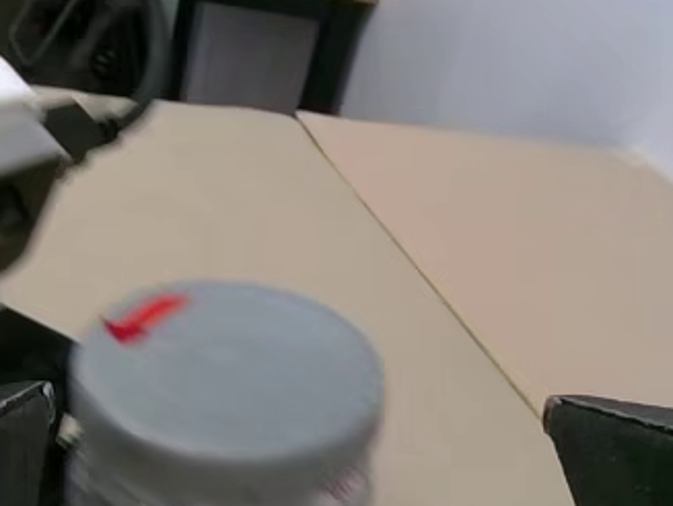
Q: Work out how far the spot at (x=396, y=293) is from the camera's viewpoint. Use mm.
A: 496 mm.
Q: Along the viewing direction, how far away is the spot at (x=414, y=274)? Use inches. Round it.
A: 21 in.
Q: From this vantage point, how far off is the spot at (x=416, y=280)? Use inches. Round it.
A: 20 in.
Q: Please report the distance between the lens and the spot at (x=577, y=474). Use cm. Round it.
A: 10 cm.
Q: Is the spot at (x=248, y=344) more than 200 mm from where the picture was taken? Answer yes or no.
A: No.
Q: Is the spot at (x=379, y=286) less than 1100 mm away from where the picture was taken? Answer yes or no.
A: Yes.
